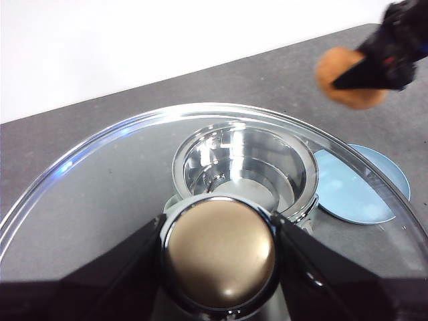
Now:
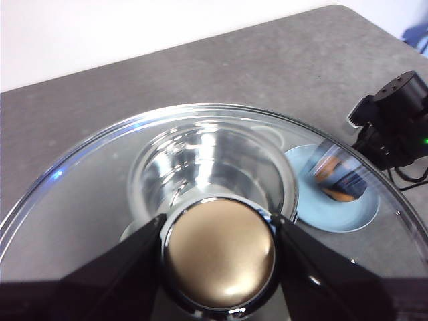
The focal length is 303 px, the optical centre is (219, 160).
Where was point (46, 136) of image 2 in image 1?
hidden
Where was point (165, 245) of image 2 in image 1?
moved
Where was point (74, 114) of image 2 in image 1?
hidden
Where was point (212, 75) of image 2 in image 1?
[249, 88]
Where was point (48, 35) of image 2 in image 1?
[113, 56]
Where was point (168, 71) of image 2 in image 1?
[211, 86]
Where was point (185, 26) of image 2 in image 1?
[227, 47]
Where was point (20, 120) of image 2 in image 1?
[87, 125]
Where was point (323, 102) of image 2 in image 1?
[355, 110]
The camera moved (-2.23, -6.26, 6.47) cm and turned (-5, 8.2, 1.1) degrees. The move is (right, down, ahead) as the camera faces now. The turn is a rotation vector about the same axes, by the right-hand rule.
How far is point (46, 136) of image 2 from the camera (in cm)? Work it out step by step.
Match in image 1: hidden, so can't triangulate
Depth by eye: about 62.6 cm
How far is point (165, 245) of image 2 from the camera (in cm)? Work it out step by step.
Match in image 1: it moved, so can't triangulate
Depth by eye: about 10.6 cm
